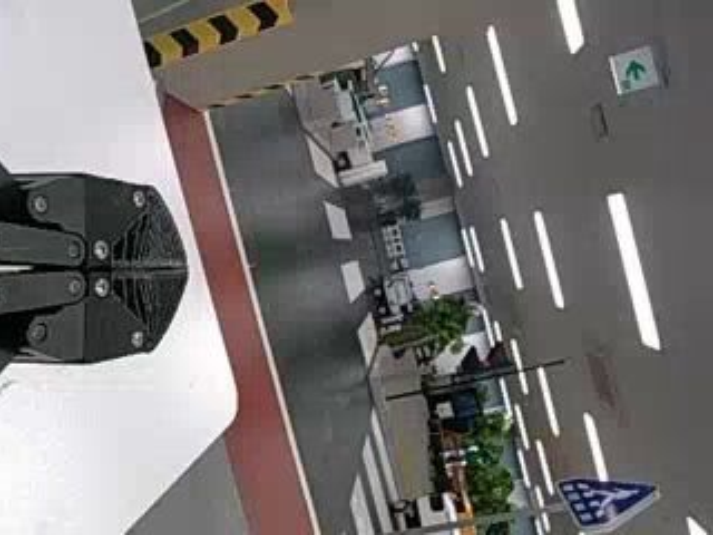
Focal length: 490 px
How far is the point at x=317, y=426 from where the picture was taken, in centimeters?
393.0 centimeters.
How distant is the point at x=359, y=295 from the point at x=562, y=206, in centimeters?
342.0 centimeters.
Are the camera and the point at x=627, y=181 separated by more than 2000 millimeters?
Yep.
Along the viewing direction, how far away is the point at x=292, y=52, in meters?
2.474 meters.
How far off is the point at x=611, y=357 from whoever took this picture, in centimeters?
488.5 centimeters.
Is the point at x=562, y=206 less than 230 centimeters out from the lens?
Nope.
